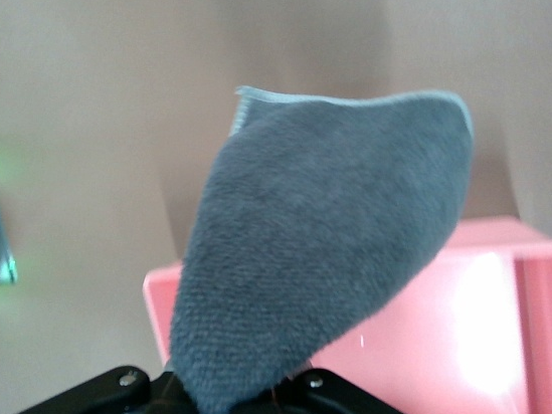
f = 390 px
The distance between the lens and the spot at pixel x=546, y=349 is 0.319 m.
Measured from the camera, the bin near x=480, y=337 is 0.371 m away.
The spot at pixel x=480, y=393 is at a depth of 0.385 m.
The camera is separated from the cloth near x=329, y=235 by 0.124 m.
